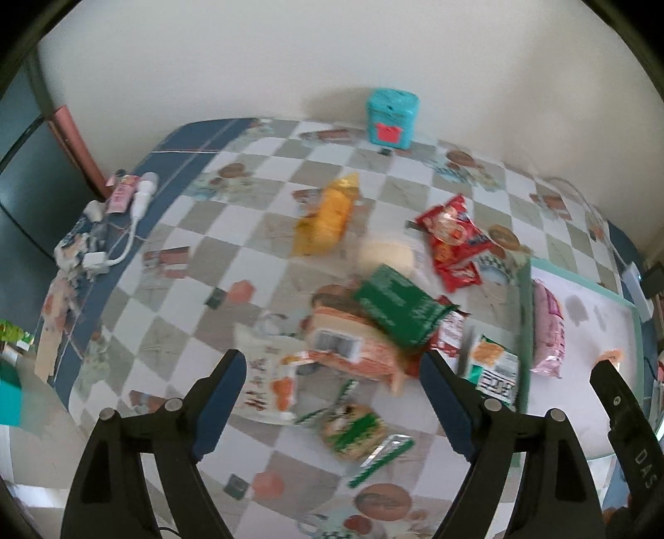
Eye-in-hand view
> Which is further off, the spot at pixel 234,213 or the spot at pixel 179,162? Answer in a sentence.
Of the spot at pixel 234,213 and the spot at pixel 179,162, the one sitting further away is the spot at pixel 179,162.
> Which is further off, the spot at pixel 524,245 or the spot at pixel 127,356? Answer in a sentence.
Of the spot at pixel 524,245 and the spot at pixel 127,356, the one sitting further away is the spot at pixel 524,245.
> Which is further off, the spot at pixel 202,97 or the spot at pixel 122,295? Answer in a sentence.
Of the spot at pixel 202,97 and the spot at pixel 122,295, the one sitting further away is the spot at pixel 202,97.
